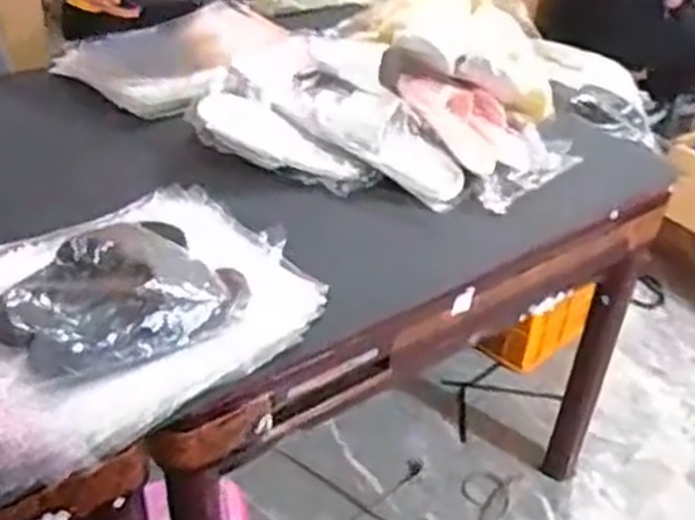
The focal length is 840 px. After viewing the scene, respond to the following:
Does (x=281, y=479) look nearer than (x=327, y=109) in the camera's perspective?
No

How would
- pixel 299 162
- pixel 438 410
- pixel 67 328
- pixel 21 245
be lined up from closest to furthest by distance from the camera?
pixel 67 328 < pixel 21 245 < pixel 299 162 < pixel 438 410

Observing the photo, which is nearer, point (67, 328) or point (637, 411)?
point (67, 328)

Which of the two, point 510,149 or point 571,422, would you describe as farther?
point 571,422

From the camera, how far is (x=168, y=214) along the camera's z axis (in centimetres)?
124.6

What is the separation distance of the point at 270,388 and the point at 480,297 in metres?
0.39

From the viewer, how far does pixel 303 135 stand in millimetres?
1361

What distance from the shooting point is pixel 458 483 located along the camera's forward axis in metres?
1.93

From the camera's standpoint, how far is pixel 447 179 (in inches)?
54.62

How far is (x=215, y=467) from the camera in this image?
1.12m

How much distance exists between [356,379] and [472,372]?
1.18 m

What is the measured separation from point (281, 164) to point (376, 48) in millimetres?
298

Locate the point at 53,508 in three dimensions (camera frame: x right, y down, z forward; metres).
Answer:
(-0.339, 0.287, 0.980)

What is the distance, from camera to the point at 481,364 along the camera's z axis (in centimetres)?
230.4

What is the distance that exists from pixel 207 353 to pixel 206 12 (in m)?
1.09

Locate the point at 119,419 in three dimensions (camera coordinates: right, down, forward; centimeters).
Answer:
(-25.5, 17.9, 94.5)

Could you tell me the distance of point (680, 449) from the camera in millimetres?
2074

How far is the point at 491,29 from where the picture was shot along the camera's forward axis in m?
1.60

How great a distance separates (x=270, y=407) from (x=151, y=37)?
1.04 m

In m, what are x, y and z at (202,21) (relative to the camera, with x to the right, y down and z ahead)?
(-0.322, -0.531, 1.864)

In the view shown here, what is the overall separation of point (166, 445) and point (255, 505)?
0.93m

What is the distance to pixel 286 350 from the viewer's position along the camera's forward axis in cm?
107.7

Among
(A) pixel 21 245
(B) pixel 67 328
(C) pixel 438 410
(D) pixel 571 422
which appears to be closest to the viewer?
(B) pixel 67 328
